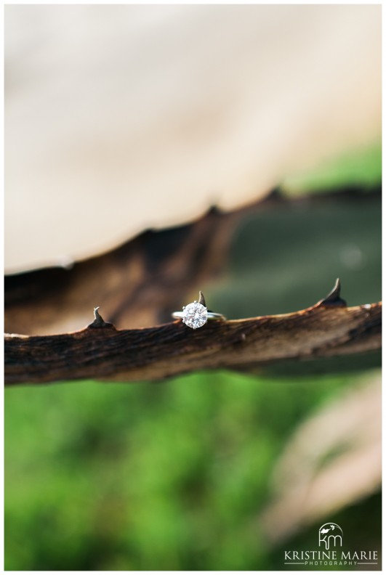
What would the silver ring band at (208, 316) measure tip to tip? Looks like 19 millimeters.
Could you estimate how far the silver ring band at (208, 316) is from the camera? Approximately 311 millimeters.
How far away does the diamond solitaire ring at (196, 313) sit from the point where this was shot? I'd say 313 millimeters.
